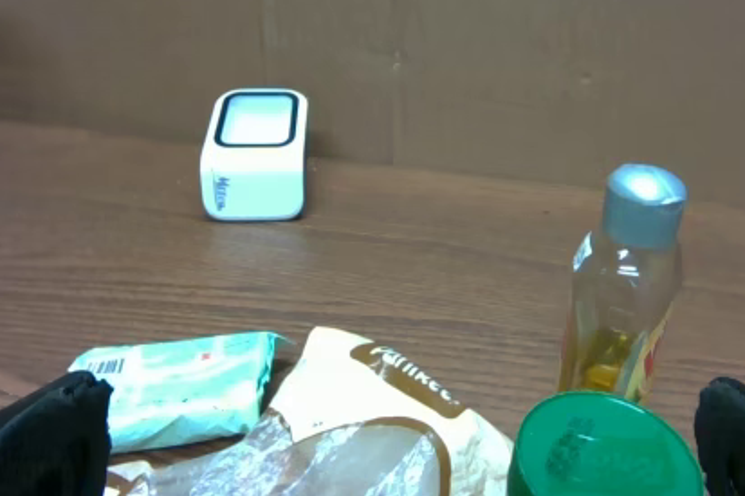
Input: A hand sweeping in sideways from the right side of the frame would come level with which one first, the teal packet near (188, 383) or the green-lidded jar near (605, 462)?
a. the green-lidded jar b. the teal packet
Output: a.
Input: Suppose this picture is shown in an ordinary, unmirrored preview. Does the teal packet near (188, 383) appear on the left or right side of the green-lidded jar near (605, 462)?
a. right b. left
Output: b.
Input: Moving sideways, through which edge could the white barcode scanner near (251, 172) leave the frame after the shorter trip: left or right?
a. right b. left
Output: b.
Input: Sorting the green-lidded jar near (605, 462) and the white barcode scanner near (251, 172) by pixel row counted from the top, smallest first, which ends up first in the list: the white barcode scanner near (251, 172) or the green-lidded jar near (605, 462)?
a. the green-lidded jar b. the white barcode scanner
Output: b.
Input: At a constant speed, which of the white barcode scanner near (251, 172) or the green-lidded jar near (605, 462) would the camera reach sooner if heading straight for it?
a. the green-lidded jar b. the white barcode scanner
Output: a.
